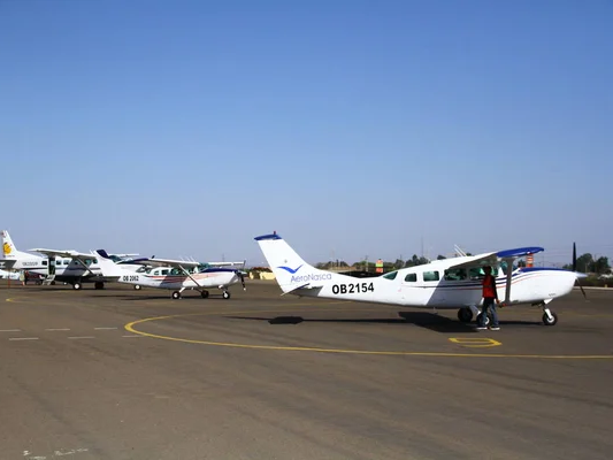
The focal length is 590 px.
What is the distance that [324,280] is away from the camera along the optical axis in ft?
69.8

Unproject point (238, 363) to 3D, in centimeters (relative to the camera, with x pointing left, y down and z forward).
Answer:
(142, 281, 1234)

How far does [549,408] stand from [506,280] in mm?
13096

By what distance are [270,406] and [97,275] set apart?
49086mm

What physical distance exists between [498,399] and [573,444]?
7.82ft

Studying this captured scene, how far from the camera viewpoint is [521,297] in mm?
20788

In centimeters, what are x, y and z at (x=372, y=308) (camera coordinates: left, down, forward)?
(-330, 397, 2963)

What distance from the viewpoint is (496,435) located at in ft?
22.8

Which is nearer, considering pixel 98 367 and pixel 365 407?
pixel 365 407

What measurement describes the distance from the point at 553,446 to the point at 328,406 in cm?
312

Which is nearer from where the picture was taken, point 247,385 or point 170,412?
point 170,412

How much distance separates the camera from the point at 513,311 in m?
29.0

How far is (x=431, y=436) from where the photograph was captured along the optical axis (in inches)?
271

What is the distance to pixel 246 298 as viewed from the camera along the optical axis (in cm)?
3927

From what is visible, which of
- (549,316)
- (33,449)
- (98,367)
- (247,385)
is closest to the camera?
(33,449)

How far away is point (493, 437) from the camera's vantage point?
683 cm

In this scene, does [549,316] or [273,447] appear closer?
[273,447]

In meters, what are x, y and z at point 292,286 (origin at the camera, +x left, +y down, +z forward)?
(0.50, 2.07, 21.34)

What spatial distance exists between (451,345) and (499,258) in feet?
17.1

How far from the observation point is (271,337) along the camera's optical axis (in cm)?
1711

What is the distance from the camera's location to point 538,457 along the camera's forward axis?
6.10 meters

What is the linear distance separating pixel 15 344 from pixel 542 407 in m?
13.1

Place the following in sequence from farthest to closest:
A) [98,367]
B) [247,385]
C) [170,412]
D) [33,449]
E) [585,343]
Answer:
[585,343]
[98,367]
[247,385]
[170,412]
[33,449]
